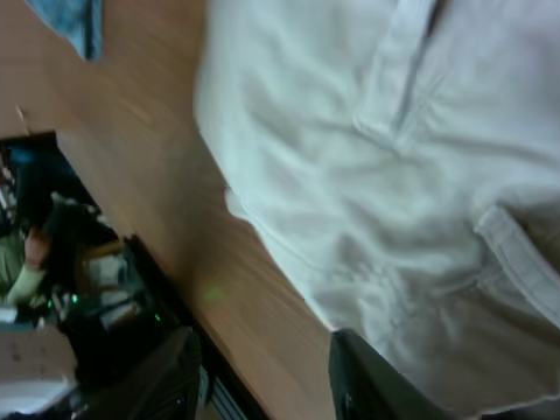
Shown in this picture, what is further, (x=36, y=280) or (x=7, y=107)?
(x=36, y=280)

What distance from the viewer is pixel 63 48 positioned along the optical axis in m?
0.55

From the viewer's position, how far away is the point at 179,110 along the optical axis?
1.123ft

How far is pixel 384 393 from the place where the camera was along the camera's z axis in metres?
0.06

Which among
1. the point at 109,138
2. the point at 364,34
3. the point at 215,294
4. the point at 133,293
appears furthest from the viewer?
the point at 109,138

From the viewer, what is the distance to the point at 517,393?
0.15 metres

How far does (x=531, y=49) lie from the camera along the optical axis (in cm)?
13.8

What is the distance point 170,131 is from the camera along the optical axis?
1.199 feet

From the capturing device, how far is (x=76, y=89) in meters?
0.56

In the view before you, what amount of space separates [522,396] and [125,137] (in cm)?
45.4

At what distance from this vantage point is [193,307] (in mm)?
438

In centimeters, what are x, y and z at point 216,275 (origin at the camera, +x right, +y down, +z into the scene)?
(-6.3, 6.5, 37.0)

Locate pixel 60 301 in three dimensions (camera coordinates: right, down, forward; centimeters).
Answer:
(-95.1, 39.6, 158.8)

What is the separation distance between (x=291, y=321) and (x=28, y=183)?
1956 millimetres

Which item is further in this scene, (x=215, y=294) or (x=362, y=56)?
(x=215, y=294)

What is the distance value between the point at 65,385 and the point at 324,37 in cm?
32.9

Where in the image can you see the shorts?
(454, 152)

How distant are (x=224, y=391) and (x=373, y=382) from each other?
380 millimetres
